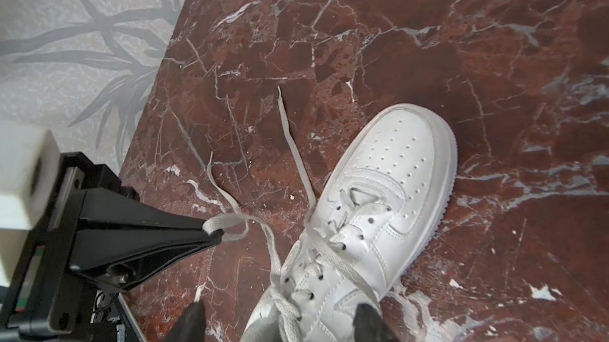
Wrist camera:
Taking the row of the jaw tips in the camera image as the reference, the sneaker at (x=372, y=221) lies above it.
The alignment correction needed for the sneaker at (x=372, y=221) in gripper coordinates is 0.070m right and 0.043m down.
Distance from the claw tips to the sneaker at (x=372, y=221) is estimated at 0.127m.
